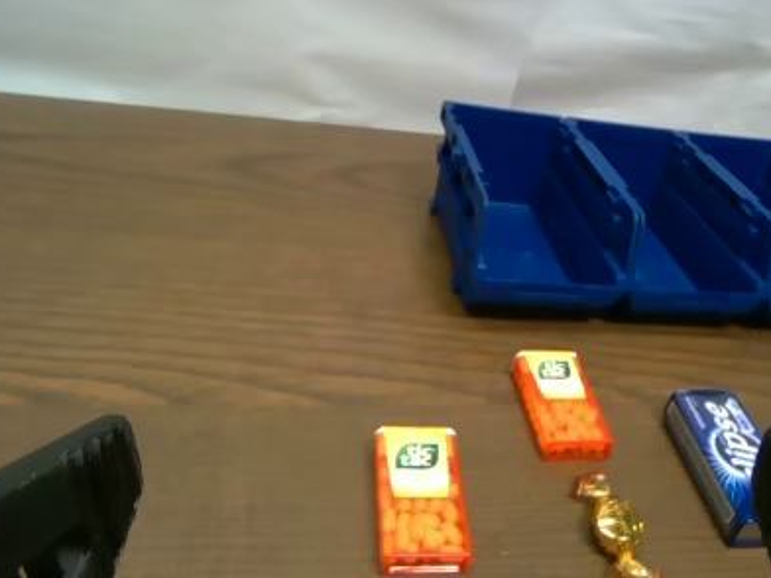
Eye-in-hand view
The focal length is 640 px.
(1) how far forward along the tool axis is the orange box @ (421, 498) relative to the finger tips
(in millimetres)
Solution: 118 millimetres
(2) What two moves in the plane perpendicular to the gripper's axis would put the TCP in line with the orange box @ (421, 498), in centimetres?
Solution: Left 1.3 centimetres / down 14.9 centimetres
